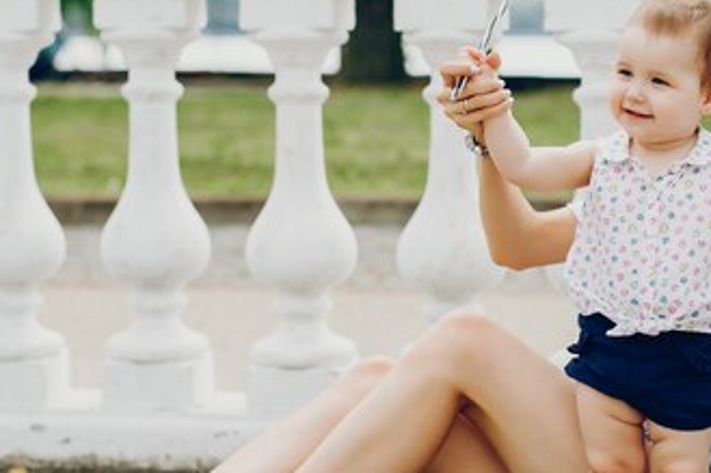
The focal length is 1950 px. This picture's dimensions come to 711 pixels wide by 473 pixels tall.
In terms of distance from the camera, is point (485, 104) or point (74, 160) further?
point (74, 160)

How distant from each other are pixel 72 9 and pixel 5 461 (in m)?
27.0

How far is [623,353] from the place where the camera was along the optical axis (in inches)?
128

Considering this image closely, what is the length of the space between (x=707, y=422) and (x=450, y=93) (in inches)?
27.4

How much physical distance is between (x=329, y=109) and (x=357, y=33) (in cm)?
345

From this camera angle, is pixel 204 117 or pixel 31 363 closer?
pixel 31 363

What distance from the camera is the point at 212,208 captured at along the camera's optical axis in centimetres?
1144

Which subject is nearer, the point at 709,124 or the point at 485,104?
the point at 485,104

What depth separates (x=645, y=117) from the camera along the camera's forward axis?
317 centimetres

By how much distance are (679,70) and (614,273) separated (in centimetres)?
35

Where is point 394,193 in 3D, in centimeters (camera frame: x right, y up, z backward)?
(23, 26, -1156)

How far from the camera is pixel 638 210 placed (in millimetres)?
3221

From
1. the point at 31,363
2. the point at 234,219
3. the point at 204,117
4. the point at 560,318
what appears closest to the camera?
the point at 31,363

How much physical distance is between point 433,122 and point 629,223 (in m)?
1.18

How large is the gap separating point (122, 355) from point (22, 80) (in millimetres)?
669

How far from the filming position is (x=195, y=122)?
1671cm

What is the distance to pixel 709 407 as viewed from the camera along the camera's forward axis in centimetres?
324

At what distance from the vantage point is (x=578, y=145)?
3.34m

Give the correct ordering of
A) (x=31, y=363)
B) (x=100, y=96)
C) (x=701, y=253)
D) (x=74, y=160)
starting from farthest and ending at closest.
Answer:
(x=100, y=96), (x=74, y=160), (x=31, y=363), (x=701, y=253)

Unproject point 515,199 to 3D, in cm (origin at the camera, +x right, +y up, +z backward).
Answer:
(28, 6, -343)

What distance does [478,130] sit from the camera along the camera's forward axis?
3275mm

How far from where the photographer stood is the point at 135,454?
14.8 ft

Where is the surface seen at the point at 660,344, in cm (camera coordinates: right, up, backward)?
(51, -18, -323)
